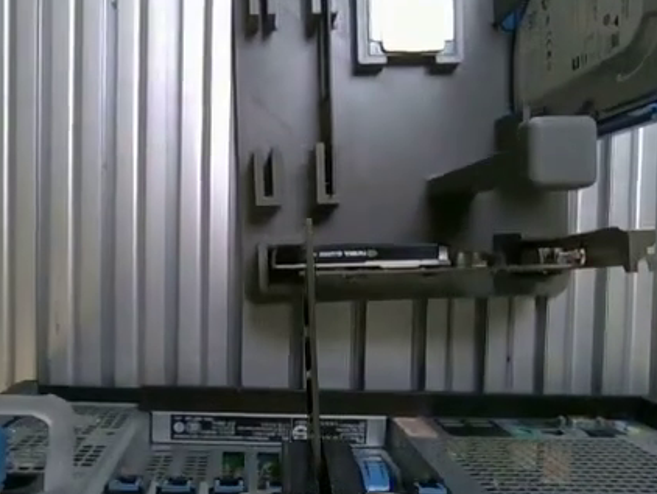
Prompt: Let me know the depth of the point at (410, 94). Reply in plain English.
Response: The point at (410, 94) is at a depth of 0.393 m.

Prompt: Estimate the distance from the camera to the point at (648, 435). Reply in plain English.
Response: Along the camera's viewing axis, the point at (648, 435) is 0.368 m out.

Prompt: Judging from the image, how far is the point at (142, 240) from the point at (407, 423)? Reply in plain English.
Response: As the crow flies, the point at (142, 240) to the point at (407, 423) is 0.195 m.

